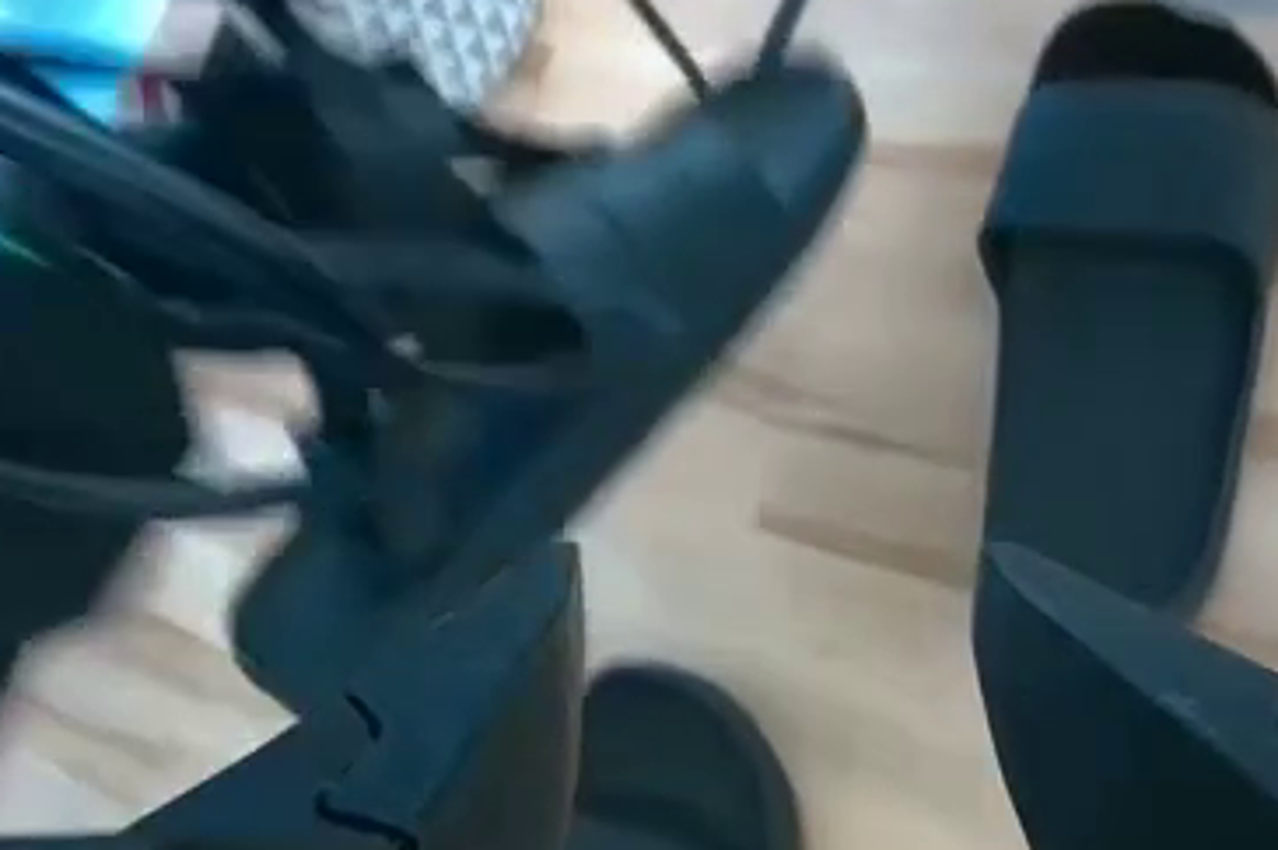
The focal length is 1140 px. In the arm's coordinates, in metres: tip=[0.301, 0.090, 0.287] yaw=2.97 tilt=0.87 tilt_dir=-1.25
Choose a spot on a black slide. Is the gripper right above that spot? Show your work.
Black slide: pixel (1143, 197)
Going straight down, the gripper lands at: (1198, 775)
Offset right in the picture: about 0.016 m, ignoring height (the point only appears left of the landing spot because of the viewpoint)
Offset up in the picture: about 0.176 m
Picture right, in the arm's axes = (cos(yaw), sin(yaw)) = (cos(2.97), sin(2.97)) = (-0.985, 0.171)
Picture up, in the arm's axes = (-sin(yaw), cos(yaw)) = (-0.171, -0.985)
Move = offset right * picture right + offset up * picture up = 0.016 * (-0.985, 0.171) + 0.176 * (-0.171, -0.985) = (-0.046, -0.171) m
Goal = tip + move = (0.301, 0.090) + (-0.046, -0.171) = (0.255, -0.081) m
Distance to move = sqrt((-0.046)^2 + (-0.171)^2) = 0.177 m
Lined up (within 0.02 m)? 0.177 >= 0.02, so no
